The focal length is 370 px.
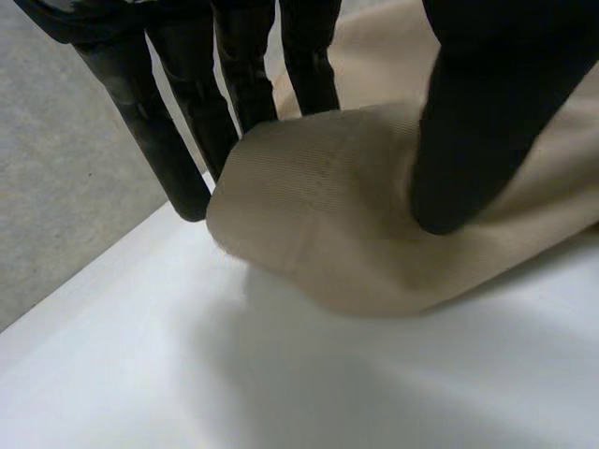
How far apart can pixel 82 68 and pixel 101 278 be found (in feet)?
0.88

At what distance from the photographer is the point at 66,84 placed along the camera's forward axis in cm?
44.8

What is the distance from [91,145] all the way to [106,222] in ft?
0.33

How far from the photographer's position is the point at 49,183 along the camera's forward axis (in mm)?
443

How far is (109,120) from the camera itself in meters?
0.48

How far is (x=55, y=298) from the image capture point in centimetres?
42.0

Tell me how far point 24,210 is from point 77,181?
6.6 centimetres

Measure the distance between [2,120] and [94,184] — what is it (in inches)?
4.51

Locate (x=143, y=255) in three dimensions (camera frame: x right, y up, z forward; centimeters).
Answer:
(-16.1, -2.9, 37.7)

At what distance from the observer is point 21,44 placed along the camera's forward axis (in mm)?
419

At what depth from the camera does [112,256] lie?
1.439 feet

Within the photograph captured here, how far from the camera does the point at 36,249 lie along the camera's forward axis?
0.44 m

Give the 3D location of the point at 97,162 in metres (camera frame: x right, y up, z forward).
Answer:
(-0.263, 0.085, 0.473)

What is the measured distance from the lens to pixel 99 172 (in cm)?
47.6

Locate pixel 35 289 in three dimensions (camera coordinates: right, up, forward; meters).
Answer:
(-0.321, -0.075, 0.440)

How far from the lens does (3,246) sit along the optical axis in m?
0.42
